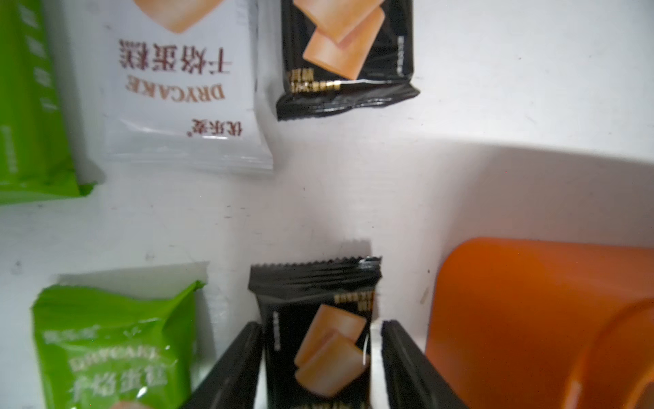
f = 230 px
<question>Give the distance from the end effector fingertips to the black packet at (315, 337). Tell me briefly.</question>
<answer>From the end effector fingertips to the black packet at (315, 337) it is 0.4 inches.</answer>
